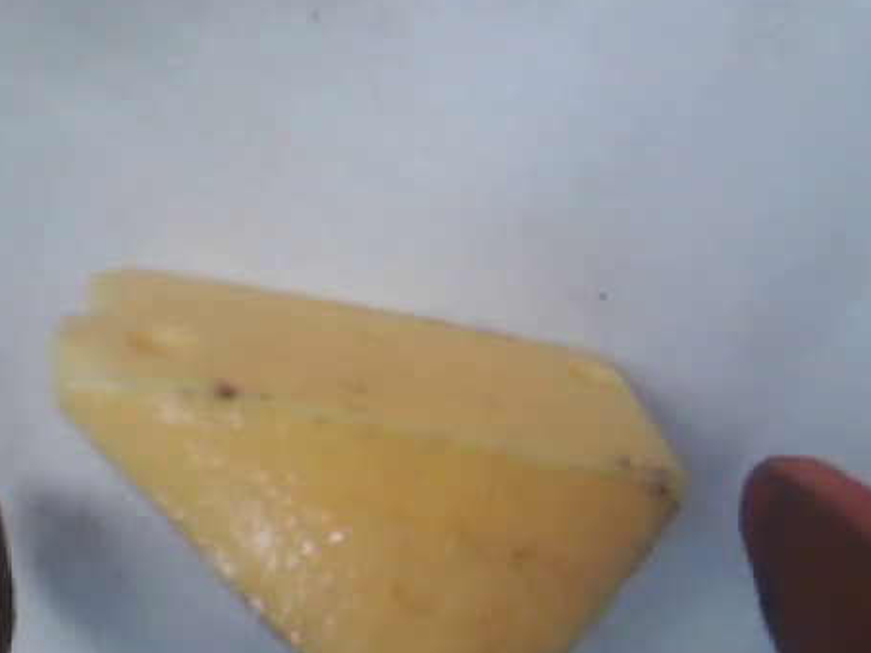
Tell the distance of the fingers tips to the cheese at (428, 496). Roughly 27 mm
